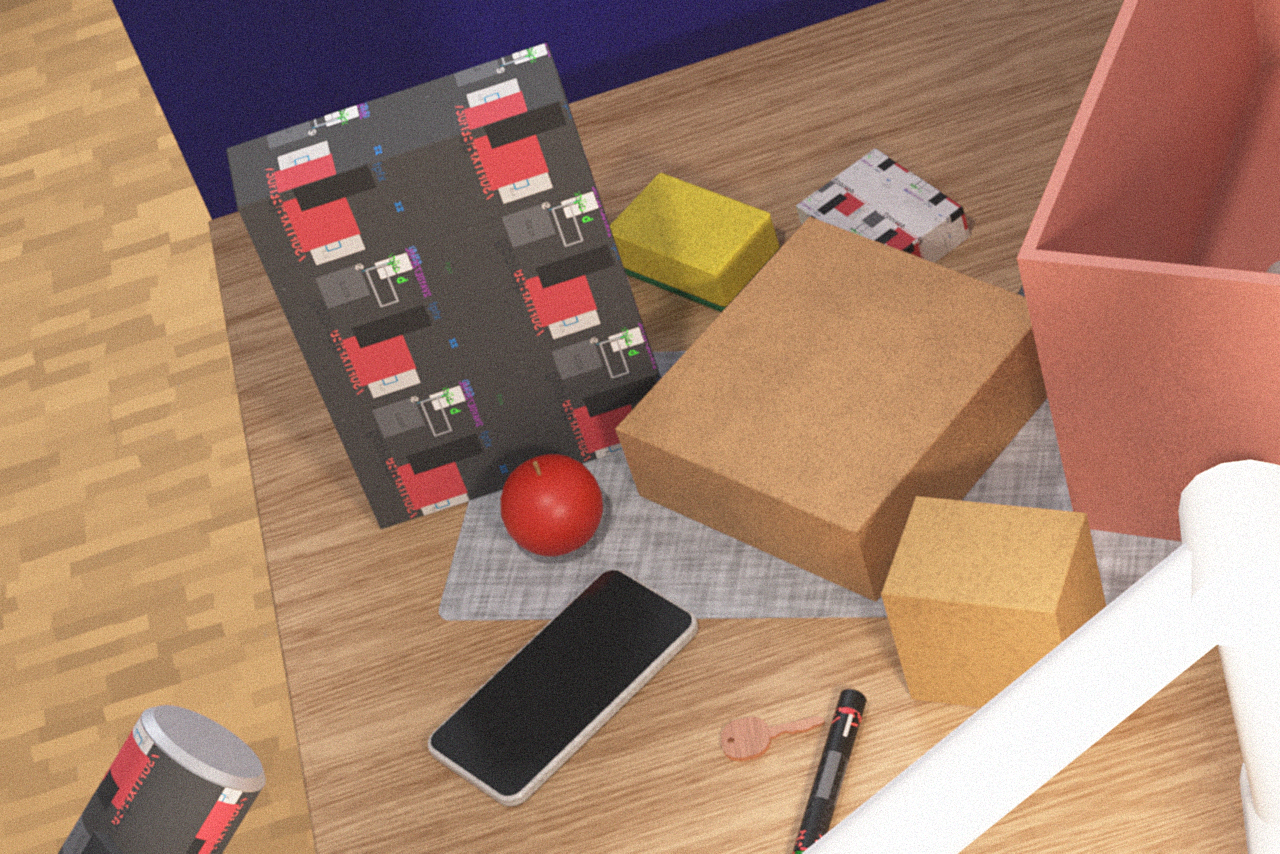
> Tell me the distance from the viewpoint to pixel (831, 722). Answer in metres. Number only.
1.87
> From the phone at (562, 686), how far is pixel (813, 260)? Answer in metres. Number only.
0.31
> Tell me the distance from the viewpoint to the box at (889, 208). Answer in metres. Number only.
2.12
> What depth would a depth sensor at the camera report for the phone at (562, 686)? Answer in metres. Number only.
1.94
> Can you tell how far pixel (423, 408) is from the camera? Answer in metres. Number only.
2.01
